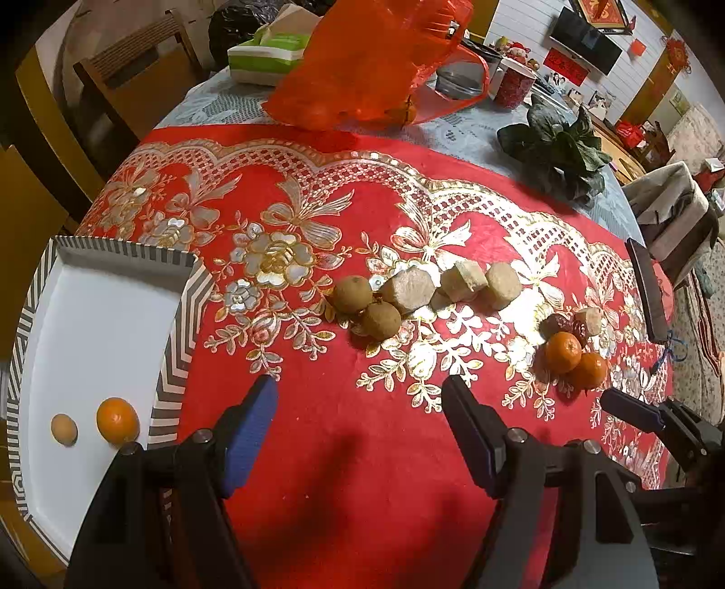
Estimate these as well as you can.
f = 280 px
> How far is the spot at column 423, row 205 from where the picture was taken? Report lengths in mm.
Roughly 229 millimetres from the viewpoint.
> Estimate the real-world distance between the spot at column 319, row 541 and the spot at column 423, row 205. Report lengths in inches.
Looks like 10.7 inches.
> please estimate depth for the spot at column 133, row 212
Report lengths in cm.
I'd estimate 19.9 centimetres.
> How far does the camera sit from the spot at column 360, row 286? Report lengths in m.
Approximately 0.172 metres.
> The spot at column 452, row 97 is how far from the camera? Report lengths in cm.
Around 31.3 centimetres.
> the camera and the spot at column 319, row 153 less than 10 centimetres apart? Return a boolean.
False
